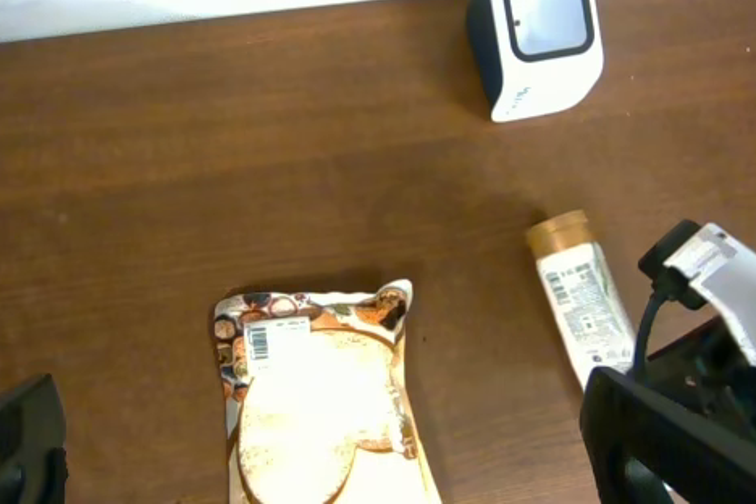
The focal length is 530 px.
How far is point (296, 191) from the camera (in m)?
0.445
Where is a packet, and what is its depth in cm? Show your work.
Location: (319, 420)
Endpoints: (226, 410), (404, 392)
Apparent size = sqrt((404 - 226)^2 + (410 - 392)^2) = 179 px
Actual size: about 13.1 cm
Depth = focal length * actual size / apparent size = 530 * 13.1 / 179 = 38.8 cm
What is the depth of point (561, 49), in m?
0.422
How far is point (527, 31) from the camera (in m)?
0.419
